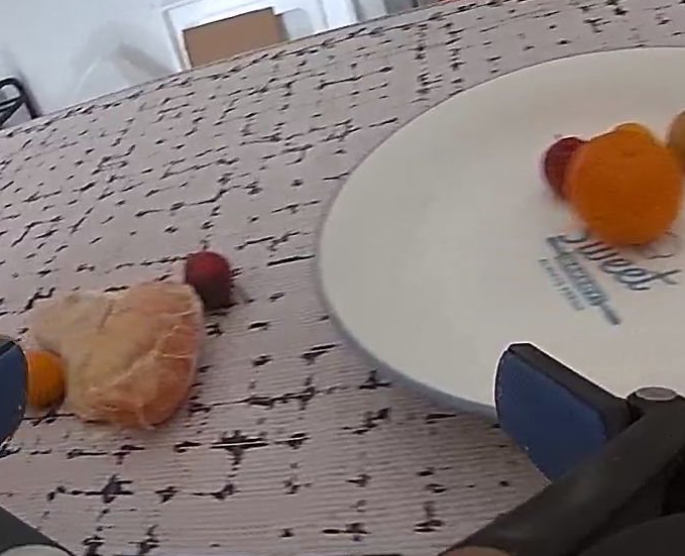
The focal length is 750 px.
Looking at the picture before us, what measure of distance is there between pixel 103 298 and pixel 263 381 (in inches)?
3.51

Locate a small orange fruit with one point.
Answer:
[42, 377]

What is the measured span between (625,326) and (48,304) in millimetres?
264

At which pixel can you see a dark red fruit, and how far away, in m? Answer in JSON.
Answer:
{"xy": [209, 276], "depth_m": 0.305}

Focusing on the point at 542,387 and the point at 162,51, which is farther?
the point at 162,51

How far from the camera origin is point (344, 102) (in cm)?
44.0

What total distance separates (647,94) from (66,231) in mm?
309

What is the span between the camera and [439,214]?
0.972 feet

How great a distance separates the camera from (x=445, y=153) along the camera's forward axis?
1.013 ft

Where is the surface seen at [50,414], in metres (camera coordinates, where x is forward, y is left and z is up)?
(0.286, 0.115, -0.058)

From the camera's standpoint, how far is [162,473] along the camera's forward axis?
245mm

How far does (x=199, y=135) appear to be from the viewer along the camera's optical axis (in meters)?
0.47

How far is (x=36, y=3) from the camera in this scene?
1762 mm

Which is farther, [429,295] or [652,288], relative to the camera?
[429,295]

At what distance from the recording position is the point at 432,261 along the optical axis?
11.05 inches

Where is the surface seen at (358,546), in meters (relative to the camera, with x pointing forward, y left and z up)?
(0.203, -0.006, -0.076)

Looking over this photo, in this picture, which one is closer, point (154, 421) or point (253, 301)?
point (154, 421)

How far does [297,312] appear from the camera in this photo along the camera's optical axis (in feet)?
0.97

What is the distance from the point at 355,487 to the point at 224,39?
5.522 ft

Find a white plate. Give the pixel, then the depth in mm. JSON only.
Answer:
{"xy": [439, 229], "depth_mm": 292}
